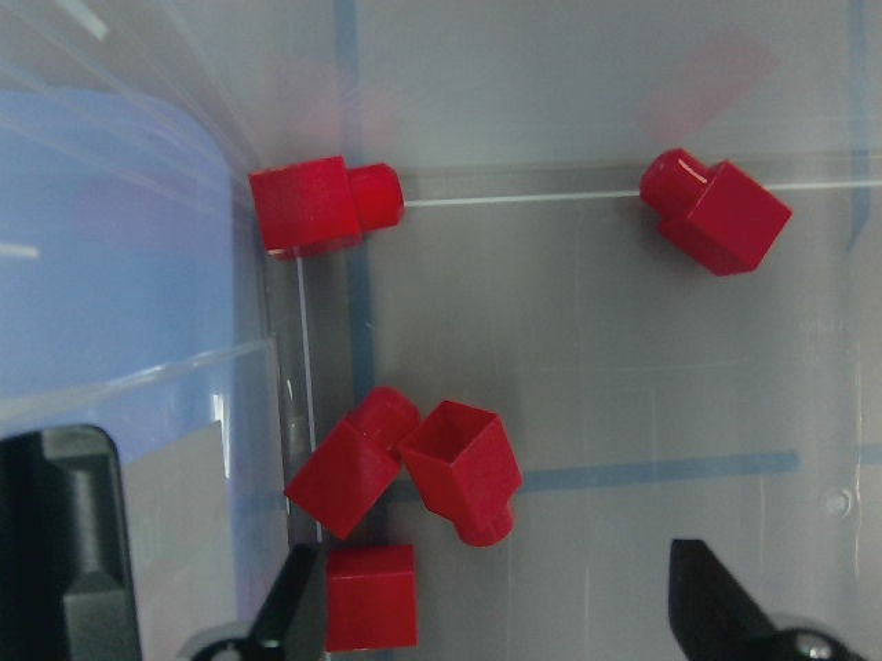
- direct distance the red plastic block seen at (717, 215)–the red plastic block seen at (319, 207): 164 millimetres.
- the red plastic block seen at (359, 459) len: 59 millimetres.
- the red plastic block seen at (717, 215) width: 41 millimetres.
